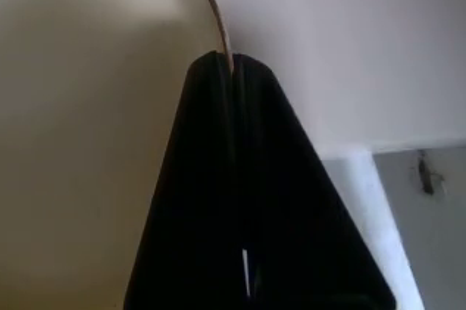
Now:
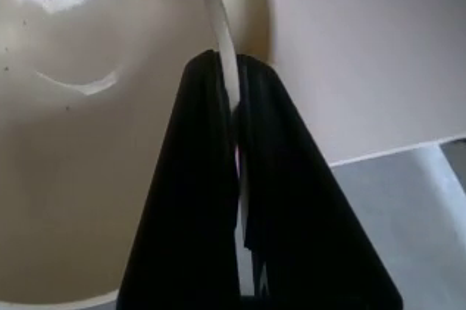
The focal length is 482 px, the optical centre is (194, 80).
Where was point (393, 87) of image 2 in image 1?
[371, 79]
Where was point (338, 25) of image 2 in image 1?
out of view
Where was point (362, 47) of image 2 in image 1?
[342, 28]
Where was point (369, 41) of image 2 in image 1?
[351, 23]
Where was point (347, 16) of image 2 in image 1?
out of view
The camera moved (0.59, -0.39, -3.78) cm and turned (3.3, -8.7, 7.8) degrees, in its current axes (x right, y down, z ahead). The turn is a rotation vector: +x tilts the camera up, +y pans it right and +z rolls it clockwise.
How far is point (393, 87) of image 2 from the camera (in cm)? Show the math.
Same point in image 1: (371, 79)
Lens distortion: small
With the camera's turn undone = (371, 79) rotated by (-3.3, 8.7, -7.8) degrees = (459, 77)
Shift in x = 459 − 393 = 66 px
Pixels from centre = 459 − 194 = 265 px
Depth = (focal length × move right − pixels from centre × move ahead) ÷ shift = (482 × 0.59 − 265 × (-3.78)) ÷ 66 = (284.38 − (-1001.7)) ÷ 66 = 1286.08 ÷ 66 = 19.5 cm
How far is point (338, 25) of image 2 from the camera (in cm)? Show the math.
Same point in image 1: out of view, so can't triangulate
Depth by eye ≈ 20.4 cm
